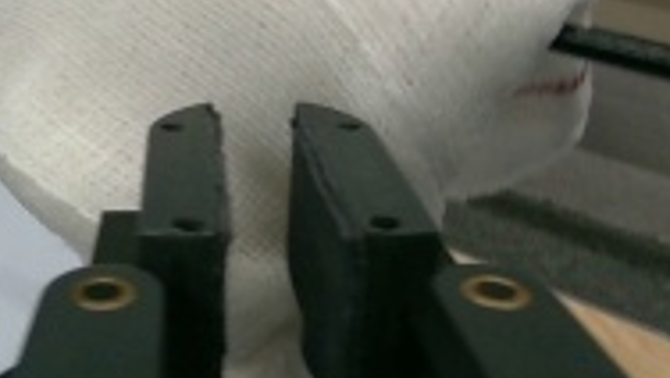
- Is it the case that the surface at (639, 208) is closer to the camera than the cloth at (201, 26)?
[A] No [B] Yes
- A
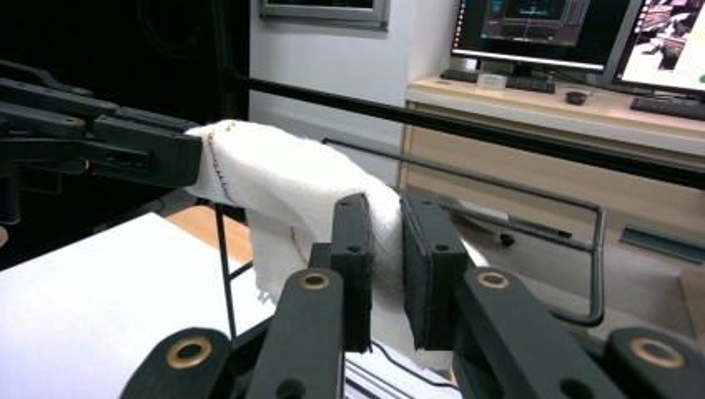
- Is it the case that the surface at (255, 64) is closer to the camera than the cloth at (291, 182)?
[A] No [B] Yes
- A
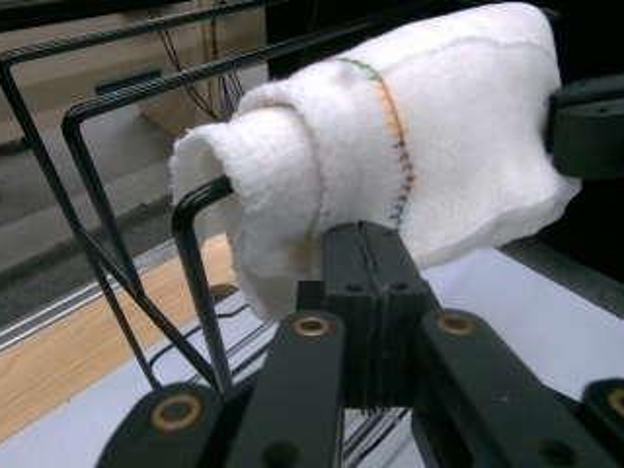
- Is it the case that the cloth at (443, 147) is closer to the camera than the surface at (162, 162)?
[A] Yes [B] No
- A
